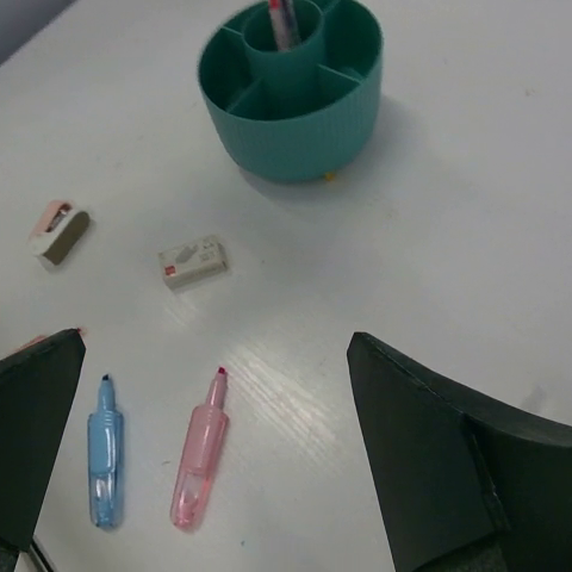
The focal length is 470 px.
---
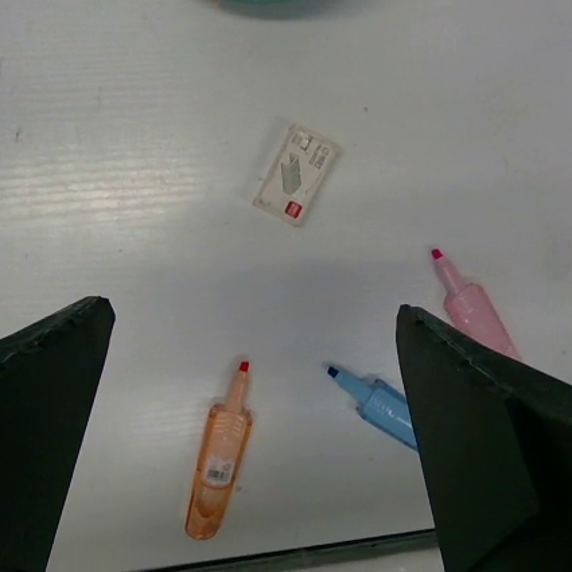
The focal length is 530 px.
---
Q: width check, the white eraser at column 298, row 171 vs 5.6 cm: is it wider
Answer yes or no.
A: no
